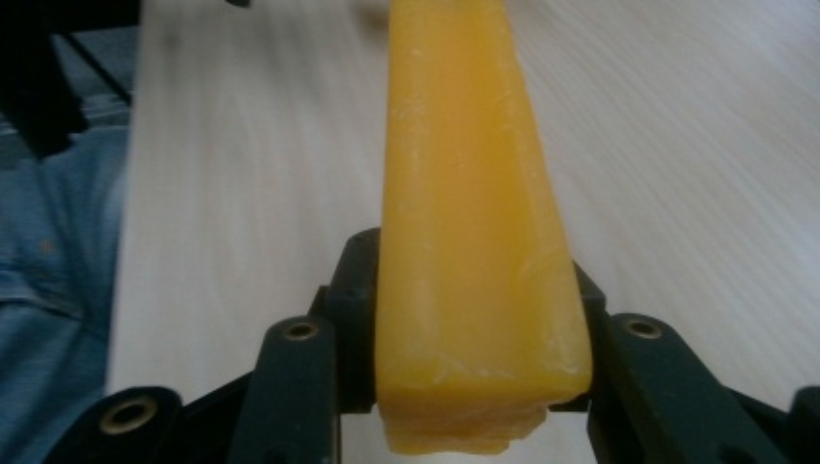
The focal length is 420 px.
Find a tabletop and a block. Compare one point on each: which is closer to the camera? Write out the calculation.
Tabletop: pixel (675, 145), depth: about 28.0 cm
Block: pixel (468, 223), depth: about 7.5 cm
Comparison: 7.5 < 28.0
Answer: block
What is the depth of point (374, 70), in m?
0.315
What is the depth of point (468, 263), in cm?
7.2
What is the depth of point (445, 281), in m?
0.070
